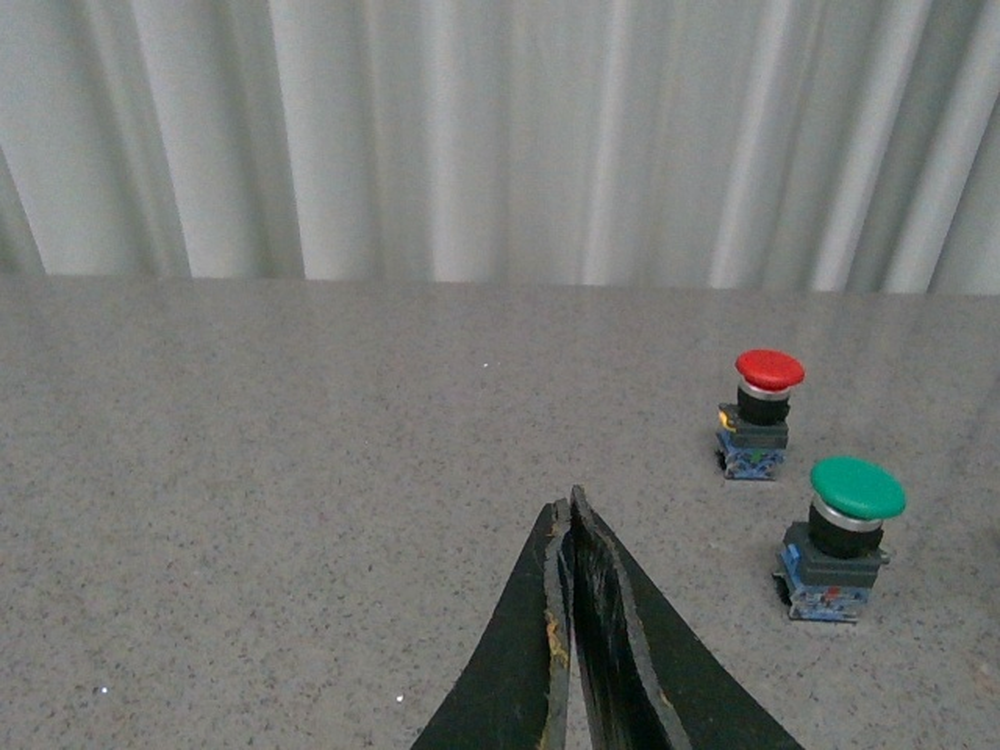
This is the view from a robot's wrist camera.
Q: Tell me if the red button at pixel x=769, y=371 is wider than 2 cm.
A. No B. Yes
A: B
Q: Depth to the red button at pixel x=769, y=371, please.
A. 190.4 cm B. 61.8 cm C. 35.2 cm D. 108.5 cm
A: C
